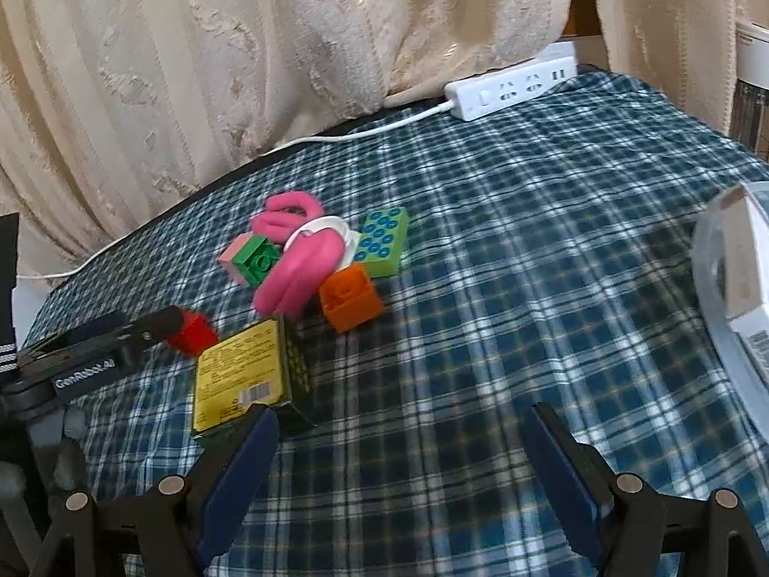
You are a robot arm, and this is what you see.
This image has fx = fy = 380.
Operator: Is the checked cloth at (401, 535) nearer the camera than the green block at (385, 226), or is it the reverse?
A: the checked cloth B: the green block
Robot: A
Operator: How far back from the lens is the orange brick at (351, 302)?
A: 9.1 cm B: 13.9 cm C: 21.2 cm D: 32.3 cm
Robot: C
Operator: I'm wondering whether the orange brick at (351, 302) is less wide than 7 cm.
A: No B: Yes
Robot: B
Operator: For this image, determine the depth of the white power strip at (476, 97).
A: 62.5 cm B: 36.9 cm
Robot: B
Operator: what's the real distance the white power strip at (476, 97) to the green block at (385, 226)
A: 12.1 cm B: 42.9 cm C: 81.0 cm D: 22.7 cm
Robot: D
